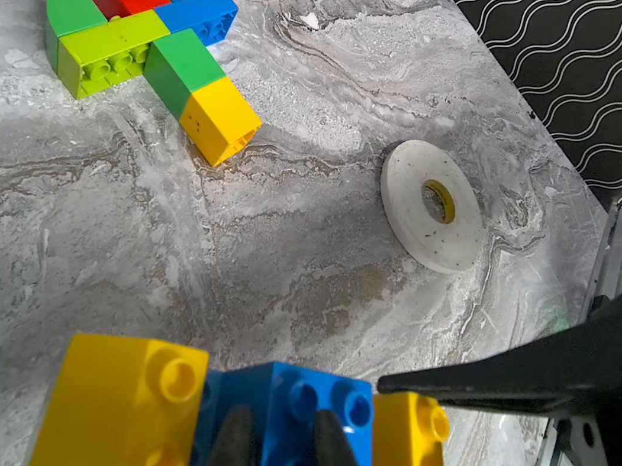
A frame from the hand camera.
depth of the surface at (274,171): 29 centimeters
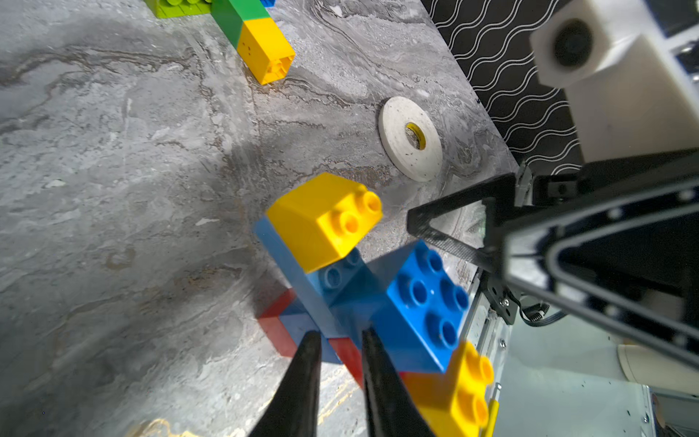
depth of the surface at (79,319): 13 centimeters
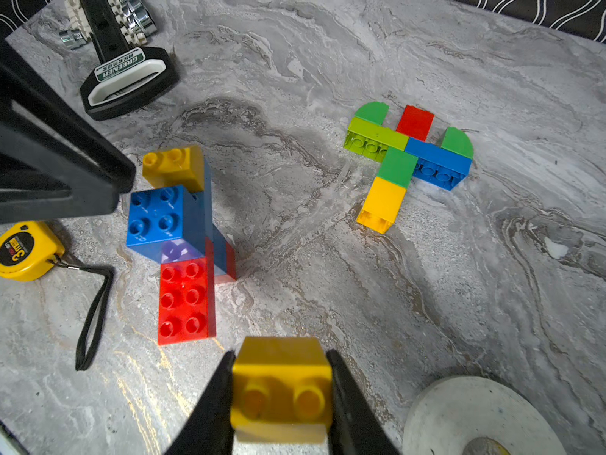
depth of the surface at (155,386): 23 centimeters
